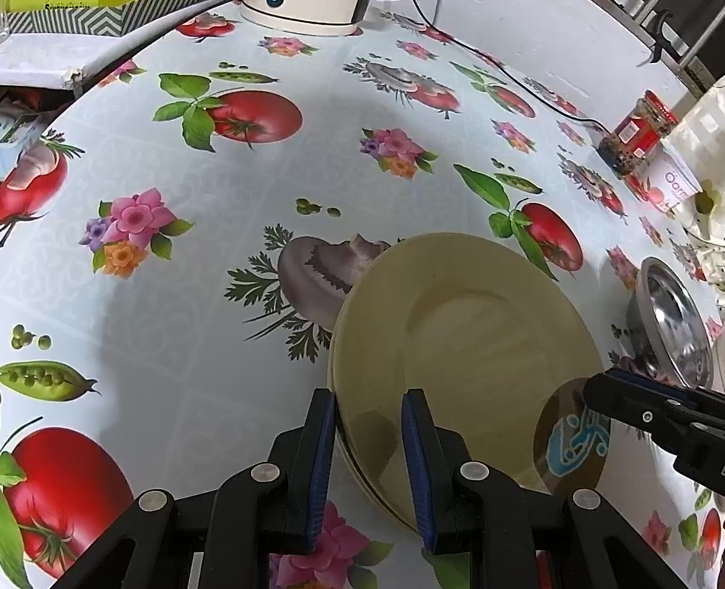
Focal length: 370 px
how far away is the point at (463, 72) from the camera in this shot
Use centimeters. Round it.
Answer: 40 cm
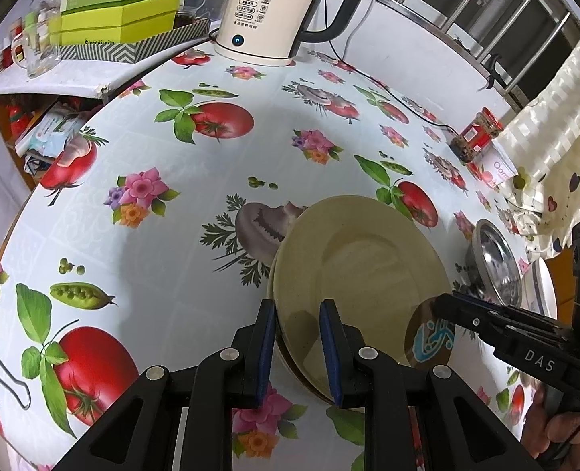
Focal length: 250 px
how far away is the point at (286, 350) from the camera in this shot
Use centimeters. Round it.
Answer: 11 cm
